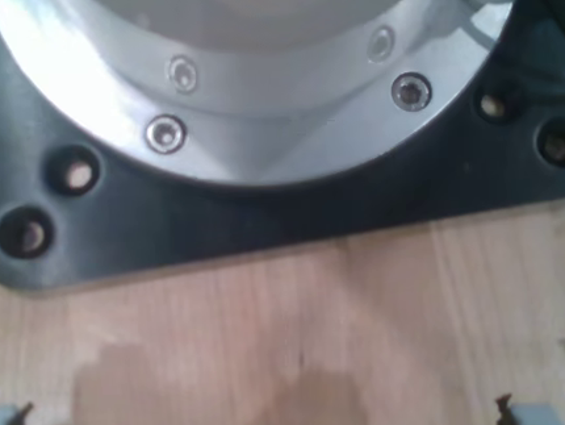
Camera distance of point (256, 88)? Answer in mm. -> 158 mm
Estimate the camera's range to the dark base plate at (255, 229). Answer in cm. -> 17.7 cm
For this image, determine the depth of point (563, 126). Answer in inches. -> 7.1 in
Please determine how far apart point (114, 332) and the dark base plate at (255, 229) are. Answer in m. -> 0.038 m
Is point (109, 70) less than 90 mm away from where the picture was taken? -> No
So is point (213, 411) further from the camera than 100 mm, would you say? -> Yes
